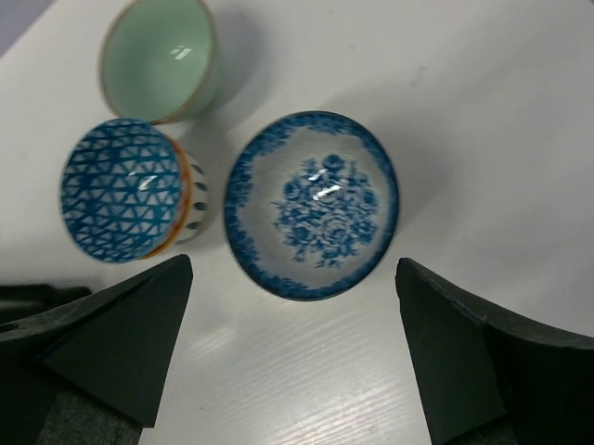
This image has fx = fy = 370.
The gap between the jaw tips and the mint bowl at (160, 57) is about twenty-nine centimetres.
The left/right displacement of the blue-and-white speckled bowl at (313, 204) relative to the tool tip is one centimetre right.
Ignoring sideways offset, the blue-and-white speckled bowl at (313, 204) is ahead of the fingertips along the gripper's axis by ten centimetres.
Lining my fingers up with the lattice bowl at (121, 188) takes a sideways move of seventeen centimetres left.
